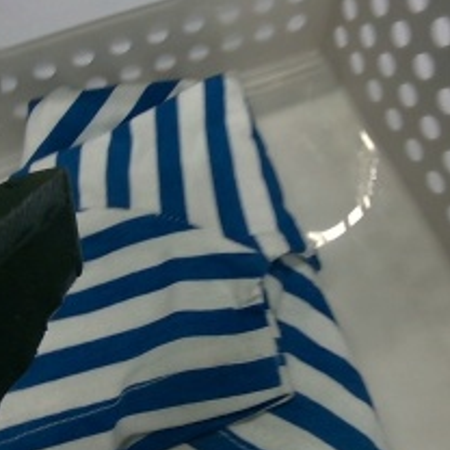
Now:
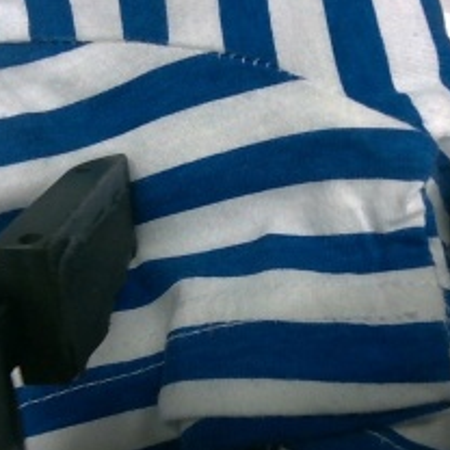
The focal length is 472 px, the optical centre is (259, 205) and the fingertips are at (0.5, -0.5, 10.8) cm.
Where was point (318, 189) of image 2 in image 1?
[207, 284]
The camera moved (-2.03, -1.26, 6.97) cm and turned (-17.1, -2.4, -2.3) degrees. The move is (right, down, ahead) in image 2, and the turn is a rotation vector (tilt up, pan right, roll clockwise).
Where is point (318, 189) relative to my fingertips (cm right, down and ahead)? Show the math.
Same point in image 1: (207, 284)
Lens distortion: small
With the camera's turn undone = (207, 284) rotated by (17.1, 2.4, 2.3) degrees = (227, 140)
Parallax in x = 227 − 318 = -91 px
Pixels from centre = 227 − 259 = -32 px
Depth = (focal length × move right − pixels from centre × move ahead) / parallax = (472 × (-2.03) − (-32) × 6.97) / (-91) = (-958.16 − (-223.04)) / (-91) = -735.12 / (-91) = 8.1 cm
Right of the camera = (x − centre x) × depth / focal length = (318 − 259) × 8.1 / 472 = 1.0 cm
Down from the camera = (y − centre y) × depth / focal length = (189 − 205) × 8.1 / 472 = -0.3 cm
From the fingertips = (right, down, depth) − fingertips = (1.0, -0.3, 8.1) − (0.5, -0.5, 10.8) = (0.5, 0.2, -2.7) cm
Is that point where the fingertips would close? maybe
